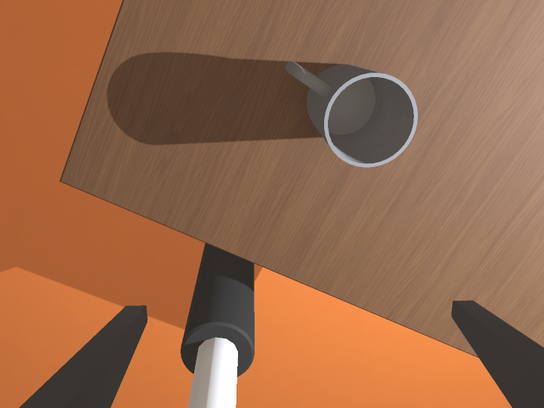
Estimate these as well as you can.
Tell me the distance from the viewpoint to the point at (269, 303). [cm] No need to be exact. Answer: 138 cm.
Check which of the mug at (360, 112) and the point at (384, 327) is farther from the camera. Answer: The point at (384, 327).
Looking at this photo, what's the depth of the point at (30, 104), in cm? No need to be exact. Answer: 112 cm.
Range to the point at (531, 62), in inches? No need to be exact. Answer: 17 in.
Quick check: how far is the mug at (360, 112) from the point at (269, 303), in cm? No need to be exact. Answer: 103 cm.
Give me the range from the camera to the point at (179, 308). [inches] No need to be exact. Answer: 54 in.
